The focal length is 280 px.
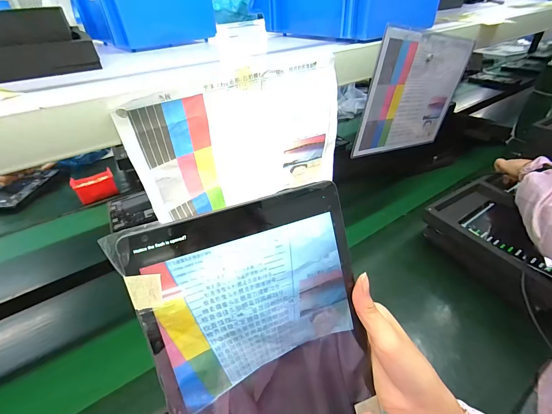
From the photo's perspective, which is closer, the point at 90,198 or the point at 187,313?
the point at 187,313

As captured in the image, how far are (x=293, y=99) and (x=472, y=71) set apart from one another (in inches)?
83.14

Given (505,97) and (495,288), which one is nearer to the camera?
(495,288)

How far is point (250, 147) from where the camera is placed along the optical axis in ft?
1.316

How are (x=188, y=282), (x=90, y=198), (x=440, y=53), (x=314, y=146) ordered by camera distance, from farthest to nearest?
(x=90, y=198) → (x=440, y=53) → (x=314, y=146) → (x=188, y=282)

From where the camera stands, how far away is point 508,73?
1.879 meters

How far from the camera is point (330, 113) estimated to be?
16.62 inches

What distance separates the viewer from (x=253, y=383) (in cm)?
41.7

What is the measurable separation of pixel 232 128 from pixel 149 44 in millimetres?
312

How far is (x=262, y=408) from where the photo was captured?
15.75 inches

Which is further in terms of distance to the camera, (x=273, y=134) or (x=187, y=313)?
(x=273, y=134)

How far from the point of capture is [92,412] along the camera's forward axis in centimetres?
45.7

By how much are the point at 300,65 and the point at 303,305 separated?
11.92 inches

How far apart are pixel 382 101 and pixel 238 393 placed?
52.5 centimetres

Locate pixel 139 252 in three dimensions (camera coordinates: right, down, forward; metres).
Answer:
(-0.095, 0.032, 0.197)

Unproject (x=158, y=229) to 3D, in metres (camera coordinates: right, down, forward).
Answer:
(-0.082, 0.016, 0.199)

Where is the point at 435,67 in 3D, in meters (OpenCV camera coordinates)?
(0.302, -0.264, 0.535)

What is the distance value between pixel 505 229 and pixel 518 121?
61.1 centimetres

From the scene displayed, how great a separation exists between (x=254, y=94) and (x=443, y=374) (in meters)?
0.550

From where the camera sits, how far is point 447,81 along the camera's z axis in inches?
22.94

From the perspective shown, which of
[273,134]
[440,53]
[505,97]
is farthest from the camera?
[505,97]

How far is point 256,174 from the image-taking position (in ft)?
1.424

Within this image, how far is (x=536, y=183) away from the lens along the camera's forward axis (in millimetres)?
537
